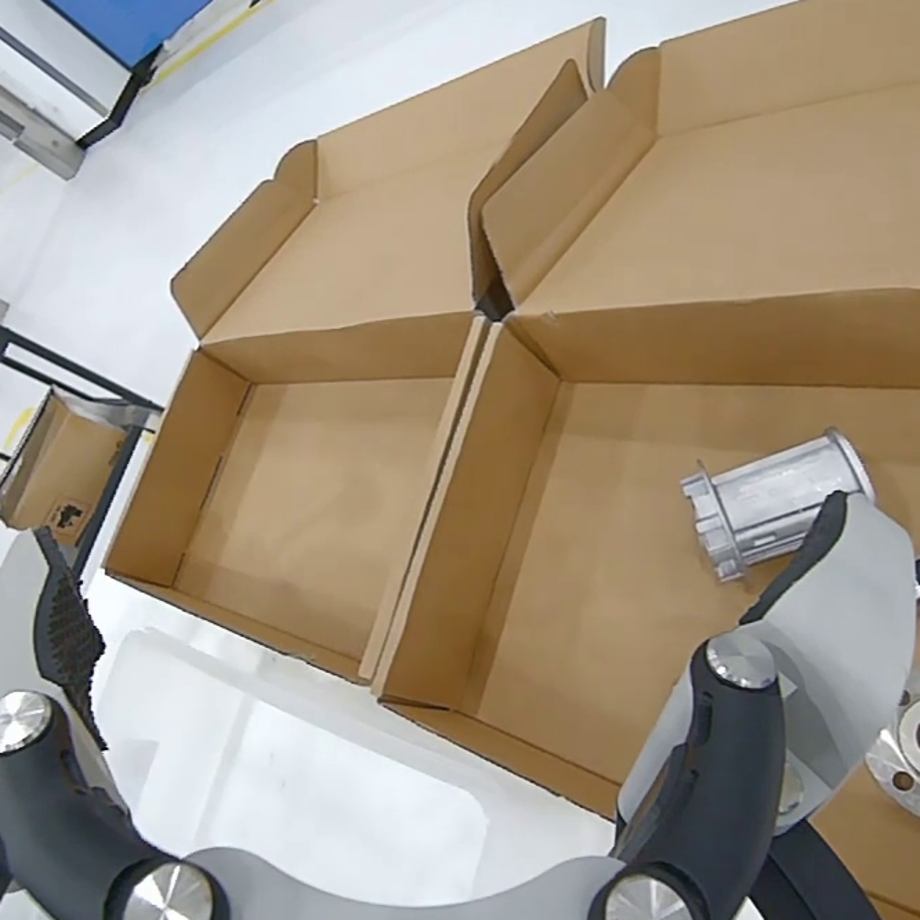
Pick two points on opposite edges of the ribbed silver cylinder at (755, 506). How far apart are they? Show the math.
True span ≈ 6.7 cm
Opposite edges: (698, 535), (858, 456)
Span in pixels = sqrt((858 - 698)^2 + (535 - 456)^2) = 178 px
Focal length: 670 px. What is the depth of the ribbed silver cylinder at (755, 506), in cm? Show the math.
Depth = focal length * true span / span in pixels = 670 * 6.7 / 178 = 25.2 cm
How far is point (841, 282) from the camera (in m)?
0.252
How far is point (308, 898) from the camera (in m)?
0.061
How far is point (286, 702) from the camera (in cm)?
44.7
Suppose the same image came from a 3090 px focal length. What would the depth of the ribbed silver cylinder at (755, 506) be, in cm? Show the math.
Depth = focal length * true span / span in pixels = 3090 * 6.7 / 178 = 116.3 cm
